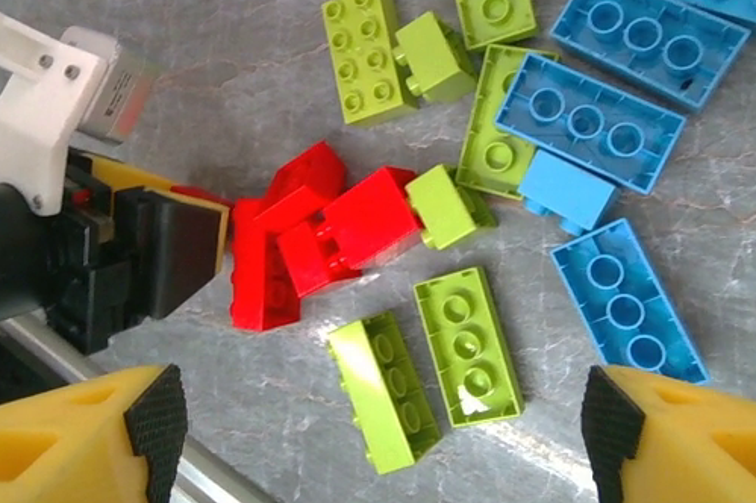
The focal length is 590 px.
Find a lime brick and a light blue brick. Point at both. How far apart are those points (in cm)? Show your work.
Lime brick: pixel (396, 423), depth ≈ 24.9 cm
Light blue brick: pixel (627, 29), depth ≈ 22.8 cm
Difference in the image plane ≈ 18.4 cm
Depth difference = 24.9 − 22.8 = 2.1 cm
Straight-line distance = √(difference in the image plane² + depth difference²) = √(18.4² + 2.1²) = 18.5 cm
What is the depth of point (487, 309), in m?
0.252
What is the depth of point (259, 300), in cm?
28.5
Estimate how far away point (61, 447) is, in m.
0.065
